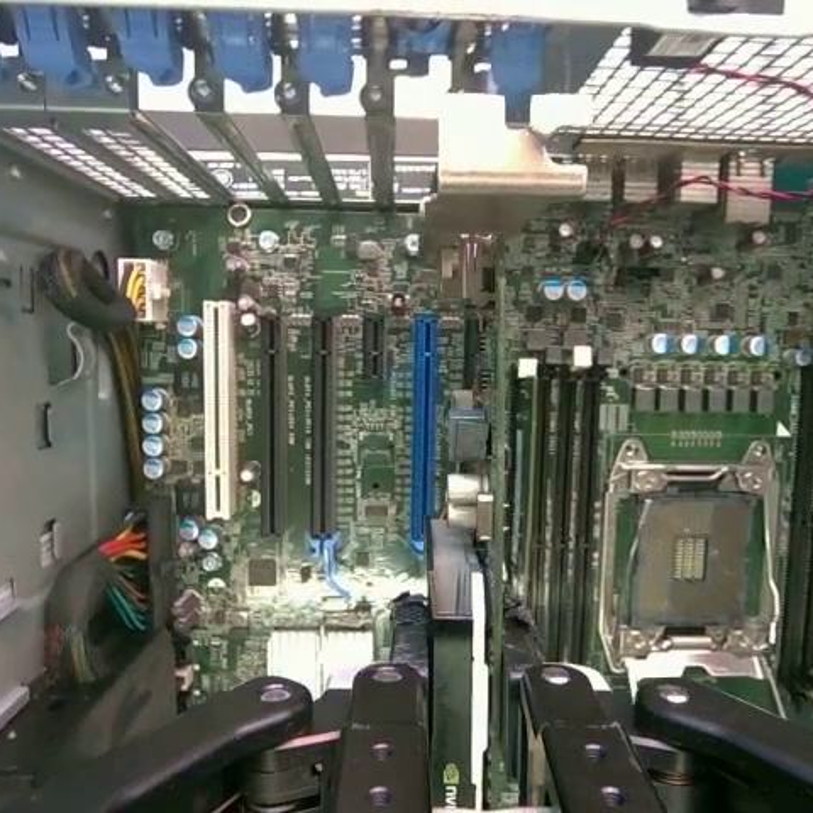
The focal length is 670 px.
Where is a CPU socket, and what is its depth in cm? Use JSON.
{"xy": [691, 561], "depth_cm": 28.6}
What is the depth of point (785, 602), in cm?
28.9
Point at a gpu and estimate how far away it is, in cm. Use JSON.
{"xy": [456, 668], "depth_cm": 12.8}
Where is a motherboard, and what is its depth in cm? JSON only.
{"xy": [373, 456], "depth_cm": 27.6}
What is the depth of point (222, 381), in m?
0.259
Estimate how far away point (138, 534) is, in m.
0.250
